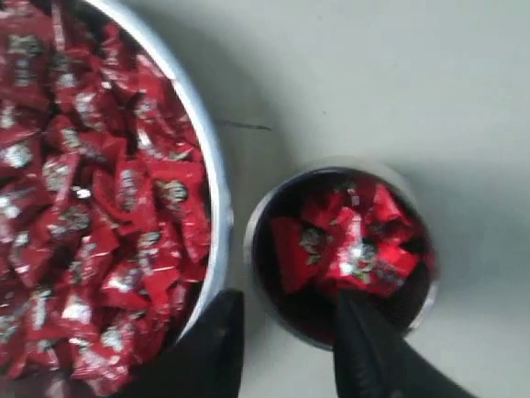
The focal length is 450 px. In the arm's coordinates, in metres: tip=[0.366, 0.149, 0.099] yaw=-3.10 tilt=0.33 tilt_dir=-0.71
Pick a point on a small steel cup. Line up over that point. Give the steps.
Small steel cup: at (262, 215)
Spot straight below the gripper: (321, 266)
Offset right in the picture ~ -0.019 m
Offset up in the picture ~ 0.021 m
Picture right, in the arm's axes = (cos(yaw), sin(yaw)) = (cos(-3.10), sin(-3.10)) = (-0.999, -0.042)
Picture up, in the arm's axes = (-sin(yaw), cos(yaw)) = (0.042, -0.999)
Move = offset right * picture right + offset up * picture up = -0.019 * (-0.999, -0.042) + 0.021 * (0.042, -0.999) = (0.020, -0.020) m
New position = tip + move = (0.366, 0.149) + (0.020, -0.020) = (0.386, 0.129) m
Distance to move = sqrt(0.020**2 + (-0.020)**2) = 0.028 m
Lined up before the move (within 0.02 m)? 0.028 >= 0.02, so no
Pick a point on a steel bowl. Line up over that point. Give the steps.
Steel bowl: at (214, 196)
Spot straight below the gripper: (321, 266)
Offset right in the picture ~ -0.053 m
Offset up in the picture ~ 0.022 m
Picture right, in the arm's axes = (cos(yaw), sin(yaw)) = (cos(-3.10), sin(-3.10)) = (-0.999, -0.042)
Picture up, in the arm's axes = (-sin(yaw), cos(yaw)) = (0.042, -0.999)
Move = offset right * picture right + offset up * picture up = -0.053 * (-0.999, -0.042) + 0.022 * (0.042, -0.999) = (0.054, -0.020) m
New position = tip + move = (0.366, 0.149) + (0.054, -0.020) = (0.420, 0.129) m
Distance to move = sqrt(0.054**2 + (-0.020)**2) = 0.058 m
Lined up before the move (within 0.02 m)? 0.058 >= 0.02, so no
